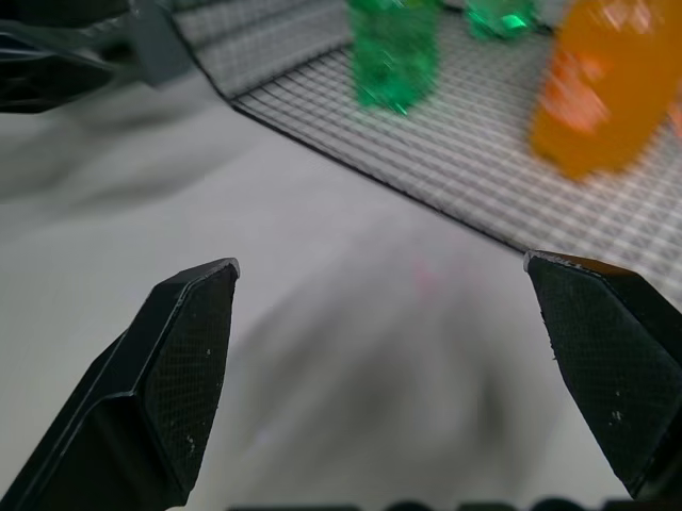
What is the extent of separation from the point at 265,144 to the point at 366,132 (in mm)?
67

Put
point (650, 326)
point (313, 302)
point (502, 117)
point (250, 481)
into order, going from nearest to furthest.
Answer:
1. point (650, 326)
2. point (250, 481)
3. point (313, 302)
4. point (502, 117)

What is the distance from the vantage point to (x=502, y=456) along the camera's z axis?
0.134 m

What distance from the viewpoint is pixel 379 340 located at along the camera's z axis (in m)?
0.170

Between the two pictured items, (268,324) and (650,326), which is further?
(268,324)

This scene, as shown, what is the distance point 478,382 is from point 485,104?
0.220 metres

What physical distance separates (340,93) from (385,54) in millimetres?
65

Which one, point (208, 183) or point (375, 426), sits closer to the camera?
point (375, 426)

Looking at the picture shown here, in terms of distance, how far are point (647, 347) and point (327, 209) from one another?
0.581 feet

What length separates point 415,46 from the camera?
26.6cm

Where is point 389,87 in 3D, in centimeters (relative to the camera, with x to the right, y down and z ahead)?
(3.6, -11.0, 27.6)

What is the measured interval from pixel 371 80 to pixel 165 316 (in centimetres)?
24.3

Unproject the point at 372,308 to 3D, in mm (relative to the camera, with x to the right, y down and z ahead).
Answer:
(16, 23, 181)

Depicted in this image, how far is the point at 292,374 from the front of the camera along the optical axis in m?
0.162

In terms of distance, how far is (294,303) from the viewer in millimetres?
185

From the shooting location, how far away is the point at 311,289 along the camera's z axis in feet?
0.626

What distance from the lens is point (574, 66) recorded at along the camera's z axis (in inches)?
7.60

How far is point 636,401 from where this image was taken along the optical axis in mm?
67

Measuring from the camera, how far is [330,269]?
0.199 meters

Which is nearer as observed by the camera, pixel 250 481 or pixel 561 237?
pixel 250 481

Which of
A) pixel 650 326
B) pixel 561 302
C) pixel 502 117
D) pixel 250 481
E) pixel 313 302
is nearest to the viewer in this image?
pixel 650 326

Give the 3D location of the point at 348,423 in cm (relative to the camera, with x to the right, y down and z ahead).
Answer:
(0.5, 5.9, 14.7)
